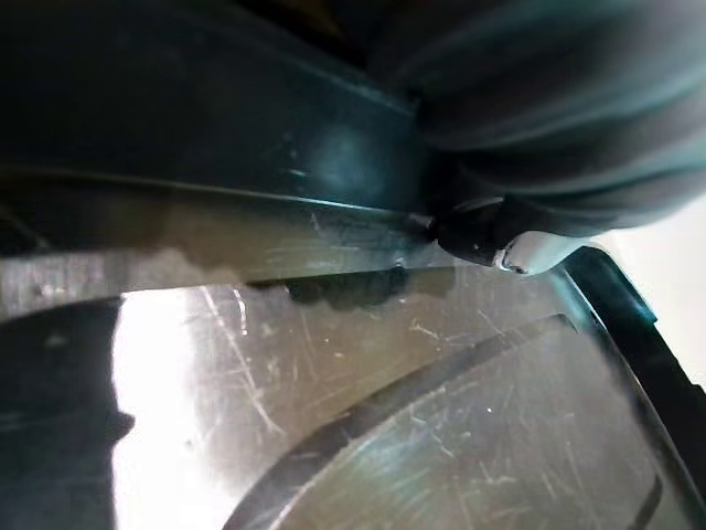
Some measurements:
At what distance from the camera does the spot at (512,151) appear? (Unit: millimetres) 67 mm
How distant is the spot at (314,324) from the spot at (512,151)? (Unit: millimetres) 57 mm
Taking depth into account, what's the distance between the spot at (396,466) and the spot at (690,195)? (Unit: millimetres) 82 mm
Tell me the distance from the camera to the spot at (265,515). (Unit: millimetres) 62 mm
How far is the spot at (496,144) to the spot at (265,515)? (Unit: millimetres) 83 mm
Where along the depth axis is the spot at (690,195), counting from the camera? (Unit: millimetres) 60 mm
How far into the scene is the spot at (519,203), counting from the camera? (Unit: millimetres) 83 mm
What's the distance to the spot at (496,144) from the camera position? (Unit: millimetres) 65 mm
